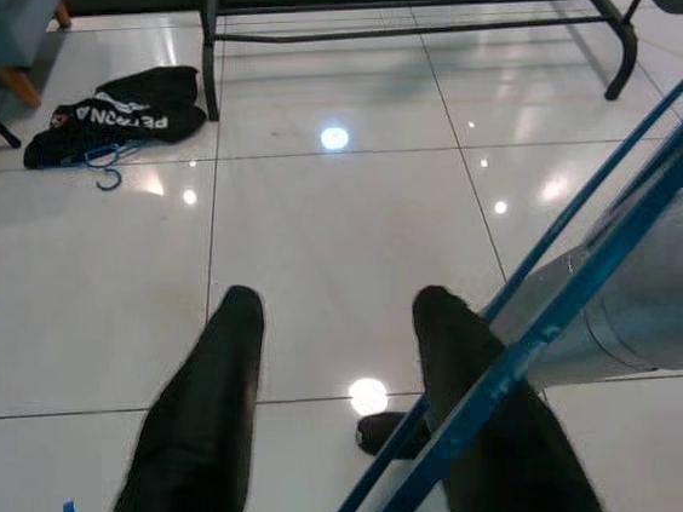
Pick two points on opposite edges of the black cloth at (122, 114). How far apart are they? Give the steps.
Physical span ≈ 35.5 cm
Edges: (38, 133), (195, 98)
Apparent span = √((195 - 38)² + (133 - 98)²) = 161 px
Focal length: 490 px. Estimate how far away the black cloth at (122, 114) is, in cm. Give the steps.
Distance = focal length × physical span / apparent span = 490 × 35.5 / 161 = 108.0 cm
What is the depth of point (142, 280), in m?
0.903
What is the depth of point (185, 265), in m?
0.923
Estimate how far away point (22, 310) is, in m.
0.869
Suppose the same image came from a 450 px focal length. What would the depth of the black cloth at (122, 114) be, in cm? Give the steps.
Distance = focal length × physical span / apparent span = 450 × 35.5 / 161 = 99.2 cm
